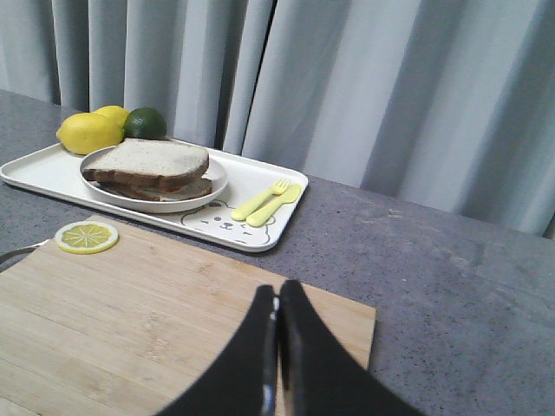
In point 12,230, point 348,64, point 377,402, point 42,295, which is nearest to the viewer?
point 377,402

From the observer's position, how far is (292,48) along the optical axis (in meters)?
0.70

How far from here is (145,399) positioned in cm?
28.9

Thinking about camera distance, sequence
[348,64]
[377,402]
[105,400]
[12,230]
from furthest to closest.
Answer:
1. [348,64]
2. [12,230]
3. [105,400]
4. [377,402]

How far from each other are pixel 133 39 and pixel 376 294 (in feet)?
1.99

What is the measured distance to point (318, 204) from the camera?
64.7cm

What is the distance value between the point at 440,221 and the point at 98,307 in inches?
20.02

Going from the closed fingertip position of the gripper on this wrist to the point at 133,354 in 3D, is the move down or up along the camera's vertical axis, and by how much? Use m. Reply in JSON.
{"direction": "down", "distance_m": 0.085}

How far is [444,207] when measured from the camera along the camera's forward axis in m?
0.73

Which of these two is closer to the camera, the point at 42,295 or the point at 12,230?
the point at 42,295

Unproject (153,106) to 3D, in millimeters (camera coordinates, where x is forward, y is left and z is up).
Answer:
(833, 235, 179)

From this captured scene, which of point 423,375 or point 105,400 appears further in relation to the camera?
point 423,375

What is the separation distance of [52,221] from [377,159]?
502 millimetres

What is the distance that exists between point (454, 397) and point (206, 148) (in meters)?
0.53

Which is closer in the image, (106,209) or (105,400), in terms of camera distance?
(105,400)

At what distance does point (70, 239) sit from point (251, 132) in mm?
405

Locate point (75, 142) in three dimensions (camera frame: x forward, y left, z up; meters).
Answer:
(0.632, 0.293, 0.082)

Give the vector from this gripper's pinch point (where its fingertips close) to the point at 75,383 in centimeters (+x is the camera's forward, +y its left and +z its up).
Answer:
(17.5, 13.8, -9.4)

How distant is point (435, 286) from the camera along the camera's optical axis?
501 millimetres

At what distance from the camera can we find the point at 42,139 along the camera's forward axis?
681 millimetres

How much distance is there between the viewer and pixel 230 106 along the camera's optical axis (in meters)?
0.77

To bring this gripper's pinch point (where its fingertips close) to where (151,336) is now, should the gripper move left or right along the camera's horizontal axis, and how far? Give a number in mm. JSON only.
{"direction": "left", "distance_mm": 100}

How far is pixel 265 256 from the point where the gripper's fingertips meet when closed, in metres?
0.38

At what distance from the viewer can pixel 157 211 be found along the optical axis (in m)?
0.53

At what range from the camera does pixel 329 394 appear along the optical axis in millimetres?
64

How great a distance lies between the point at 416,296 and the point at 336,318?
0.423 ft

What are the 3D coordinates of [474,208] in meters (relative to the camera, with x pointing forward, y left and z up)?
(0.721, -0.335, -0.017)
